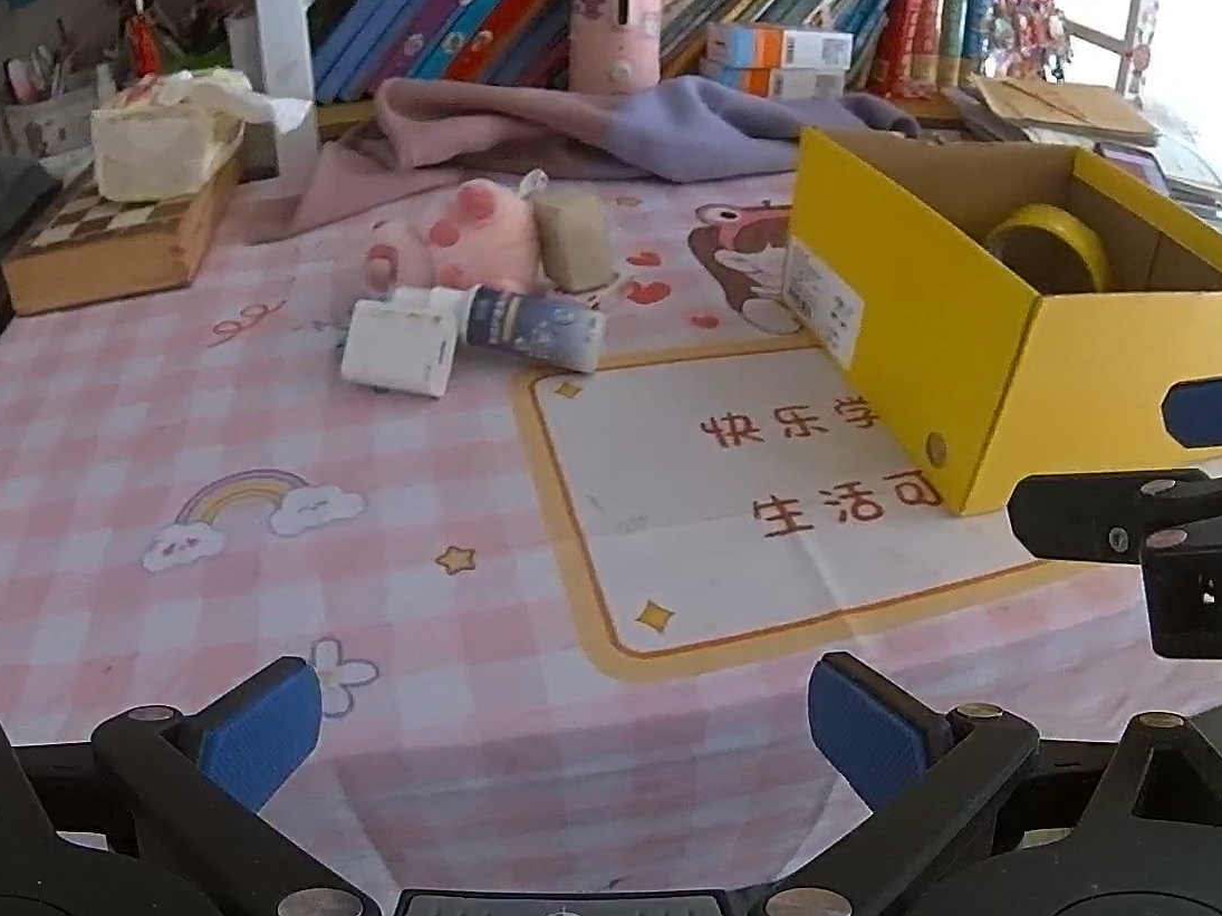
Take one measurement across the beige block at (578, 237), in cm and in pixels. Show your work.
True size ≈ 4.3 cm
Edges: (538, 245), (610, 232)
Size in the image = √((610 − 538)² + (245 − 232)²) = 73 px
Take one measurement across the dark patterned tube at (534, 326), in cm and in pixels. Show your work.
True size ≈ 7.4 cm
Edges: (465, 309), (601, 343)
Size in the image = √((601 − 465)² + (343 − 309)²) = 140 px
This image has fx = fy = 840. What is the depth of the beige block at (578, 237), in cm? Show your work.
Depth = focal length × true size / size in the image = 840 × 4.3 / 73 = 49.5 cm
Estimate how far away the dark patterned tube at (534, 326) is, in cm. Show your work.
Depth = focal length × true size / size in the image = 840 × 7.4 / 140 = 44.4 cm
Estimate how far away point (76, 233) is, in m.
0.510
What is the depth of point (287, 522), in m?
0.358
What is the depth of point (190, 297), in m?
0.526
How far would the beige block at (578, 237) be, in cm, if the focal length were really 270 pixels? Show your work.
Depth = focal length × true size / size in the image = 270 × 4.3 / 73 = 15.9 cm
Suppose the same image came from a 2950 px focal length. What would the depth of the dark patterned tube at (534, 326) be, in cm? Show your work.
Depth = focal length × true size / size in the image = 2950 × 7.4 / 140 = 155.9 cm
